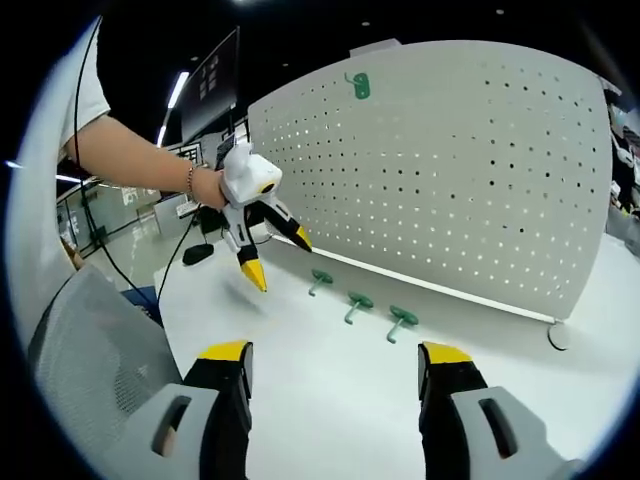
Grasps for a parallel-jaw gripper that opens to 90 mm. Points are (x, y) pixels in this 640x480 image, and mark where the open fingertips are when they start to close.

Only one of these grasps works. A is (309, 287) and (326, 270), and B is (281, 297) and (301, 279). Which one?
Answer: A

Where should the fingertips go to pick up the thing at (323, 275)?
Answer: [[310, 275], [335, 282]]

